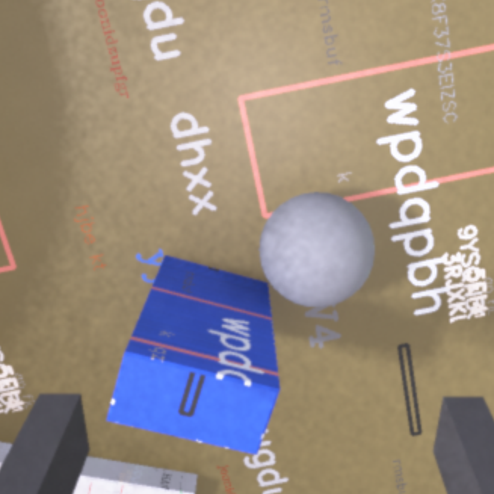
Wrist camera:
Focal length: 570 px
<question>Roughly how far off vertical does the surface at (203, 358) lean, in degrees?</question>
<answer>0</answer>
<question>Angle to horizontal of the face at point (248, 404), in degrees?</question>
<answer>0</answer>
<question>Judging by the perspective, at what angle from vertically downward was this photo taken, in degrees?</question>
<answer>18</answer>
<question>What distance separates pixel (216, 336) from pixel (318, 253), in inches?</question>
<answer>1.7</answer>
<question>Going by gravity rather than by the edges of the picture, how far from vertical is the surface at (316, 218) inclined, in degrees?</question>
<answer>41</answer>
